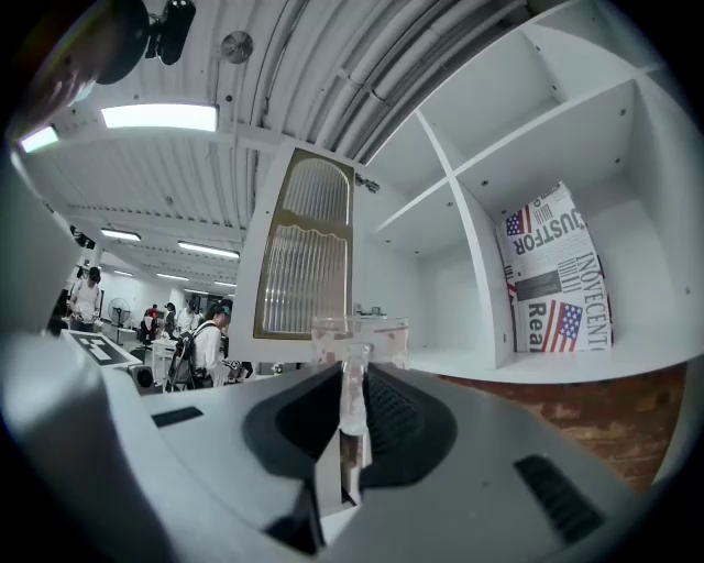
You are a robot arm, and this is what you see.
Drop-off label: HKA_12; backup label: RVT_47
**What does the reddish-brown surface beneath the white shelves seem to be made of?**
It seems to be made of brick, or something patterned to look like it.

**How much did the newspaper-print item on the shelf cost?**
The photo can't show what it cost, so I can't tell.

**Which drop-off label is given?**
HKA_12

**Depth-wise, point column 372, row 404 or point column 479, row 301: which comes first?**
Point column 372, row 404, by the look of it.

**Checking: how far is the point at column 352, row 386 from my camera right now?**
111mm, roughly.

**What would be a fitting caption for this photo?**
A gripper holds a clear object in front of a white cabinet while people work in the background.

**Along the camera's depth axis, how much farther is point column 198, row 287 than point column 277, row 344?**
2940mm.

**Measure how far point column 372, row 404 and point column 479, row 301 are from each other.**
Estimated: 438mm.

